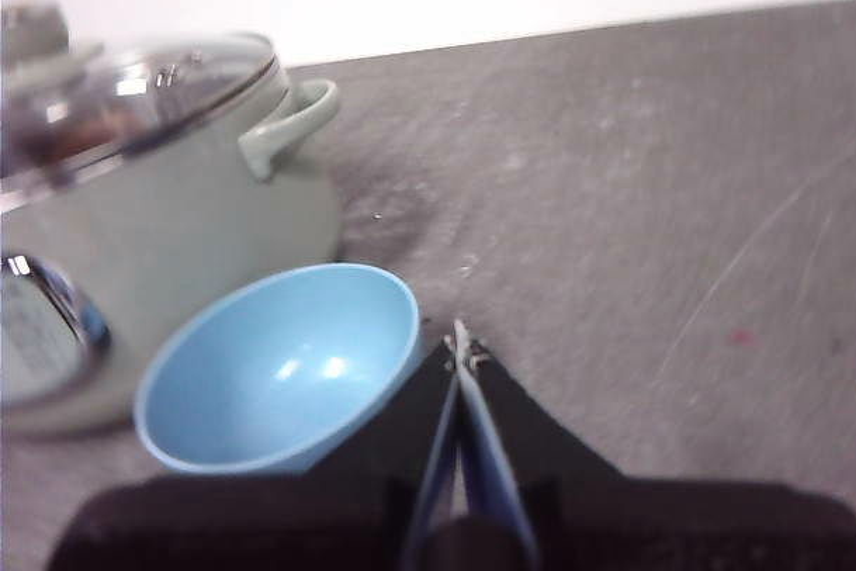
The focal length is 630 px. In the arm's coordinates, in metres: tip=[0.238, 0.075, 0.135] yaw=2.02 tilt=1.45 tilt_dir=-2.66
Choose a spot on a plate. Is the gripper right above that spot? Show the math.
Plate: pixel (283, 367)
Where the gripper would land: below the image
Error right in the image ≈ -0.112 m
Error up in the image ≈ 0.140 m
Image right, in the arm's axes = (cos(yaw), sin(yaw)) = (cos(2.02), sin(2.02)) = (-0.434, 0.901)
Image up, in the arm's axes = (-sin(yaw), cos(yaw)) = (-0.901, -0.434)
Move = error right × image right + error up × image up = -0.112 × (-0.434, 0.901) + 0.140 × (-0.901, -0.434) = (-0.078, -0.162) m
Target = tip + move = (0.238, 0.075) + (-0.078, -0.162) = (0.160, -0.087) m
Length of the move = √((-0.078)² + (-0.162)²) = 0.180 m
Lined up (within 0.02 m)? 0.180 ≥ 0.02, so no
